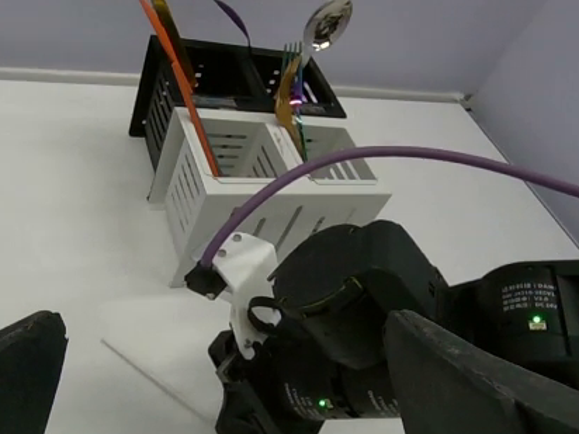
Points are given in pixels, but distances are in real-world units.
(1) dist pixel 340,408 to pixel 128,347?
Solution: about 21.6 cm
(2) Pixel 170,356 and pixel 531,25: distance?
Solution: about 82.2 cm
(3) What's the distance to pixel 108,315 from the camera position?
Solution: about 46.7 cm
(4) Estimate the distance from the camera to pixel 170,356.
Solution: about 46.5 cm
(5) Need depth of pixel 449,7 from the camera.
Solution: about 86.2 cm
(6) What's the depth to pixel 531,25?
Solution: about 95.7 cm
